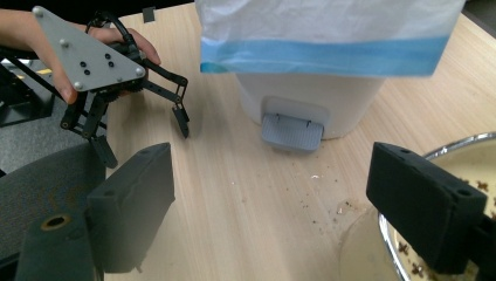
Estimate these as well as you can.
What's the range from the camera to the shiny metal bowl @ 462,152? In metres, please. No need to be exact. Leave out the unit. 0.16
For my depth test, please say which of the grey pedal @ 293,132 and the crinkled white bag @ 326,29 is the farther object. grey pedal
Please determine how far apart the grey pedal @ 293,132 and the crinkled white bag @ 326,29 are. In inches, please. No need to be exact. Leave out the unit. 6
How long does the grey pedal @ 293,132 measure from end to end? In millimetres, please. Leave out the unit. 67
